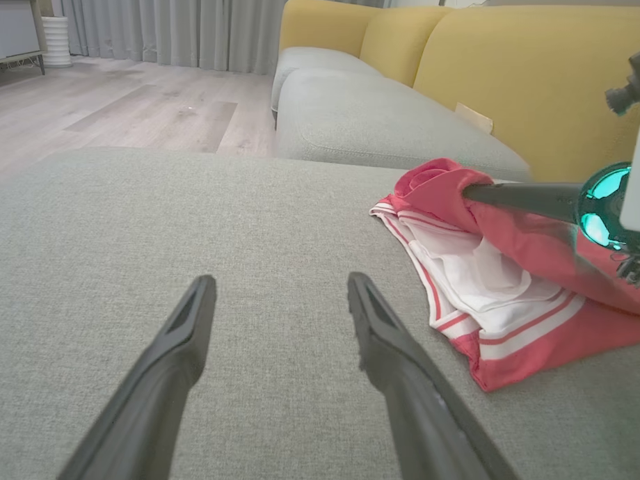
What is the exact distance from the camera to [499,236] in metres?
0.27

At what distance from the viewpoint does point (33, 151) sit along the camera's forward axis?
1222mm

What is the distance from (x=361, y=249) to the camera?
309mm

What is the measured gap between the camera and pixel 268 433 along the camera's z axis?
17.5 centimetres

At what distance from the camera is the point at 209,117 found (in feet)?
6.38

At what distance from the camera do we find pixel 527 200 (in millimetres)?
237

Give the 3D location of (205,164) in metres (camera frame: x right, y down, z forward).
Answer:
(-0.149, -0.099, 0.433)

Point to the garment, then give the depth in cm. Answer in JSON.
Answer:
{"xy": [530, 234], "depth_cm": 25.6}

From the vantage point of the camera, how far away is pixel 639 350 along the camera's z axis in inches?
10.66

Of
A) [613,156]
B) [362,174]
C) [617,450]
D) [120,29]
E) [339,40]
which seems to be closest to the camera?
[617,450]

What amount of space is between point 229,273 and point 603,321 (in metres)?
0.28

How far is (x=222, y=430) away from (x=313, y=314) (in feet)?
0.32

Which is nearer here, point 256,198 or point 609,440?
point 609,440

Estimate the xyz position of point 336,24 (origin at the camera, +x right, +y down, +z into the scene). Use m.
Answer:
(0.117, -1.612, 2.605)

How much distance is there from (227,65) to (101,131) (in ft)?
7.76

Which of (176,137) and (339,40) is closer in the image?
(176,137)

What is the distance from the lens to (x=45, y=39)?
2331mm

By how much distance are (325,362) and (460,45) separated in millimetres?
1429
